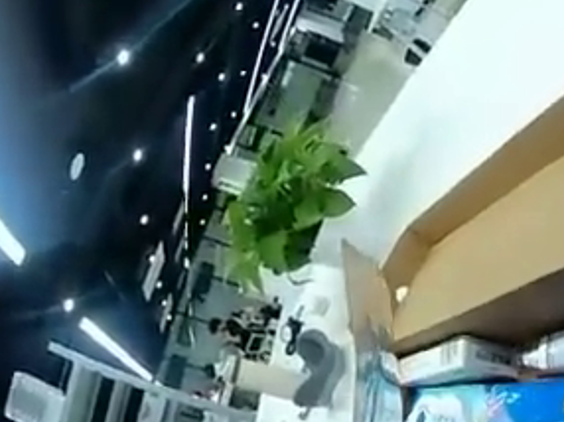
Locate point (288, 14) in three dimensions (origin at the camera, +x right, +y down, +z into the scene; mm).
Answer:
(-12, -3030, 5928)

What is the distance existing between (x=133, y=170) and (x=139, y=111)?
0.647m

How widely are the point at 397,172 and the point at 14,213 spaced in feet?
9.175

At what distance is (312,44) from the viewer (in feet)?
19.794

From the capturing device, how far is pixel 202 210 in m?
6.041

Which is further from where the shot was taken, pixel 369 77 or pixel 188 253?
pixel 188 253

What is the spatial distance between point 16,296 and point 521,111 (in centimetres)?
342.3

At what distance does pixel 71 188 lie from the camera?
3.283 m

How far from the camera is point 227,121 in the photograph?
626.2 centimetres

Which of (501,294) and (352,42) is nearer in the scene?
(501,294)

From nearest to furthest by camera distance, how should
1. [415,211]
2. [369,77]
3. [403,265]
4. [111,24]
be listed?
[403,265] → [415,211] → [111,24] → [369,77]

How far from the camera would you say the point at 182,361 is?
545.0 cm

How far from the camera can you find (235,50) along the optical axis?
6013mm

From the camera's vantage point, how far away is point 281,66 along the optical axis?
20.205 ft

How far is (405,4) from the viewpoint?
4.165m

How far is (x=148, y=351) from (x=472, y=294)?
576.4cm

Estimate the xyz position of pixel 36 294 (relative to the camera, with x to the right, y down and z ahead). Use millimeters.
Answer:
(-2113, 606, 3031)

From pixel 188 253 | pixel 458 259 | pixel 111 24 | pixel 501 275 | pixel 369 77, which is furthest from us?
pixel 188 253

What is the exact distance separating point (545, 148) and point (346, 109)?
19.118 feet

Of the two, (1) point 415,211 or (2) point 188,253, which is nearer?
(1) point 415,211

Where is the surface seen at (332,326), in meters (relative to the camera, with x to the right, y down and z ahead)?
(0.116, 0.272, 0.951)

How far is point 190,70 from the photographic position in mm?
4820

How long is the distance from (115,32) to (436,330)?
365.4cm
